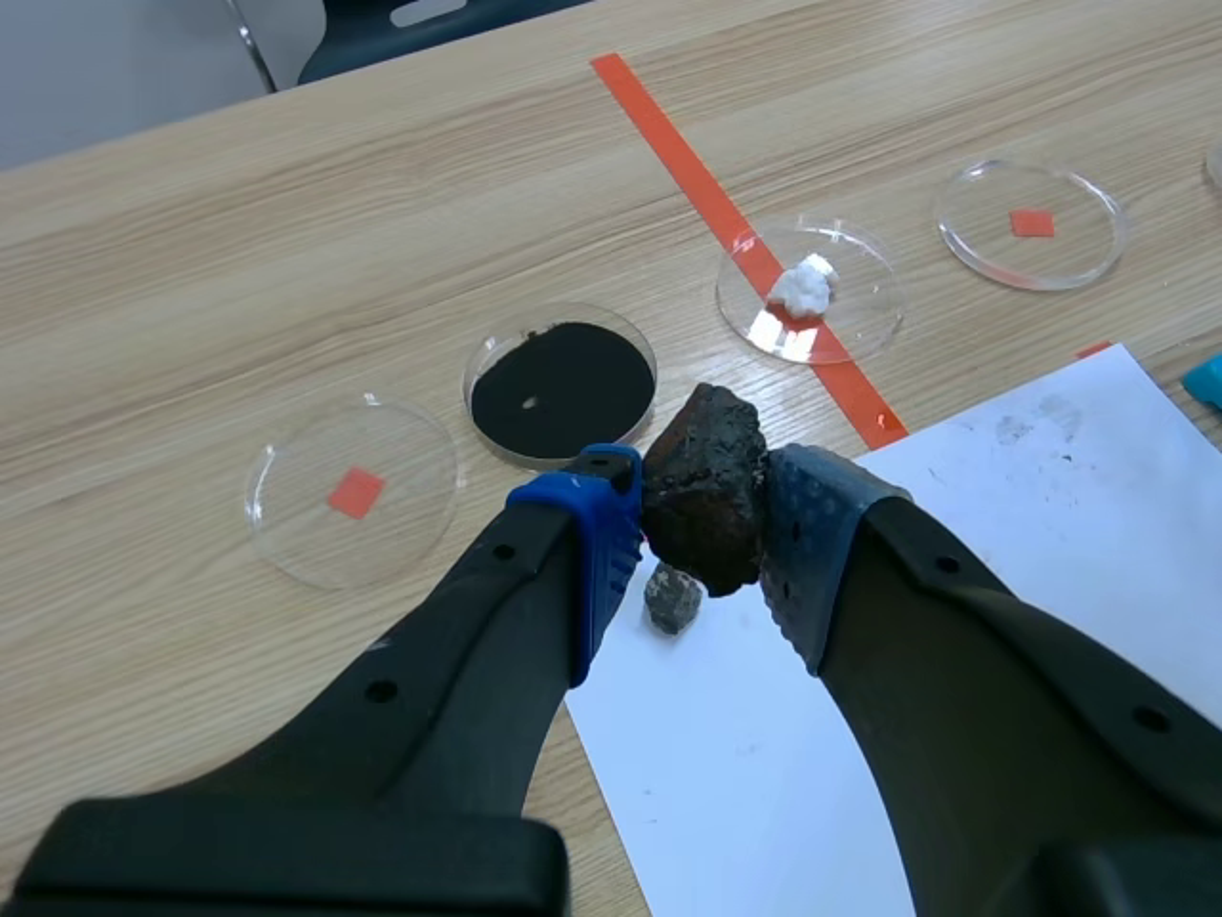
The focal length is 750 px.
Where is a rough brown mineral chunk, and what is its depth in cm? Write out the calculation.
Pixel: (707, 467)
Endpoints: (701, 581), (708, 386)
Span in pixels = √((708 - 701)² + (581 - 386)²) = 195 px
Actual span ≈ 3.4 cm
Distance = focal length · actual span / span in pixels = 750 · 3.4 / 195 = 13.1 cm
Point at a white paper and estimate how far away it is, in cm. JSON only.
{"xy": [1079, 486], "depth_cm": 31.2}
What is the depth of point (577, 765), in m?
0.265
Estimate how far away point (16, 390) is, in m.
0.357
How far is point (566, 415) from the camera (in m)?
0.335
